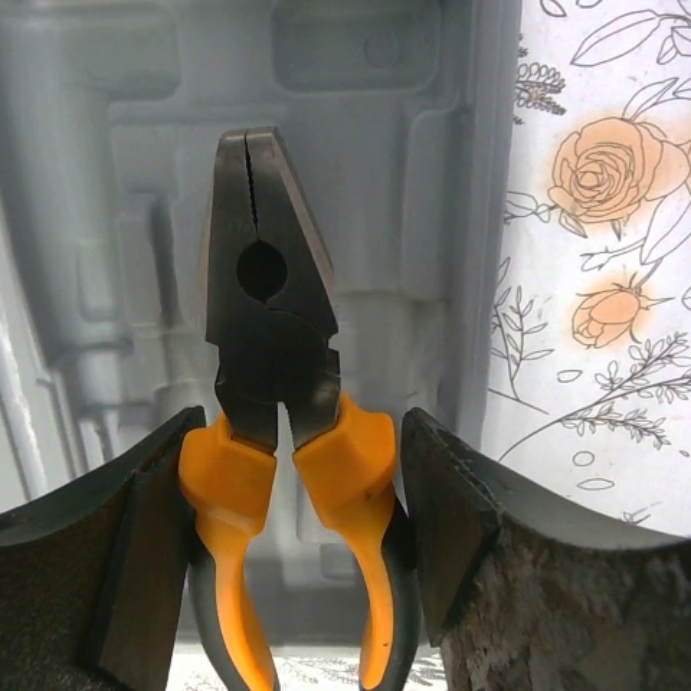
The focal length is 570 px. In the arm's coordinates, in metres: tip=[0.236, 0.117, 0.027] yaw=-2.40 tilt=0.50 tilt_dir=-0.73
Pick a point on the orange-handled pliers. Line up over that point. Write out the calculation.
Orange-handled pliers: pixel (269, 324)
Going straight down, the gripper lands at: (307, 391)
Error right in the image ≈ -0.003 m
Error up in the image ≈ 0.041 m
Image right, in the arm's axes = (cos(yaw), sin(yaw)) = (cos(-2.40), sin(-2.40)) = (-0.737, -0.675)
Image up, in the arm's axes = (-sin(yaw), cos(yaw)) = (0.675, -0.737)
Move = error right · image right + error up · image up = -0.003 · (-0.737, -0.675) + 0.041 · (0.675, -0.737) = (0.030, -0.028) m
New position = tip + move = (0.236, 0.117) + (0.030, -0.028) = (0.266, 0.089) m
Length of the move = √(0.030² + (-0.028)²) = 0.041 m
Lined up to begin with (within 0.02 m)? 0.041 ≥ 0.02, so no
